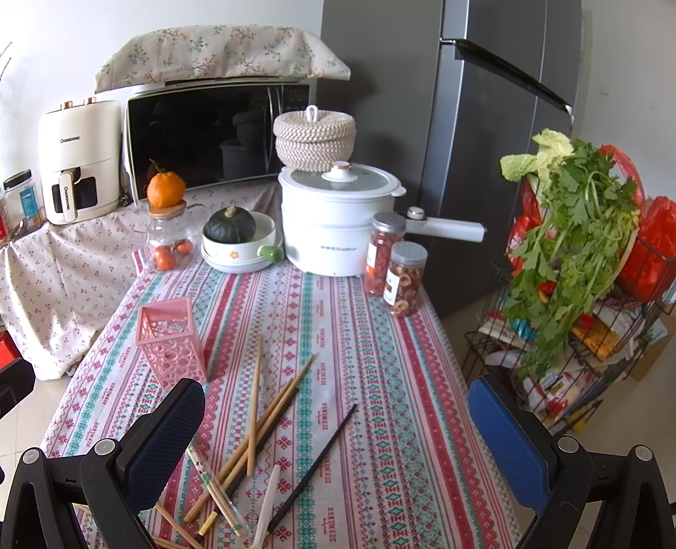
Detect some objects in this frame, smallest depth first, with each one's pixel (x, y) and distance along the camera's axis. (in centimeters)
wooden chopstick: [231, 483]; 27.4 cm
wooden chopstick: [224, 470]; 28.6 cm
pink plastic basket: [167, 337]; 32.0 cm
glass jar: [405, 271]; 49.2 cm
glass jar: [389, 228]; 50.8 cm
orange fruit: [166, 189]; 53.0 cm
white woven basket: [312, 139]; 53.9 cm
dark green pumpkin: [233, 224]; 57.7 cm
glass jar: [173, 237]; 59.8 cm
white bowl: [265, 234]; 62.4 cm
black microwave oven: [206, 133]; 62.5 cm

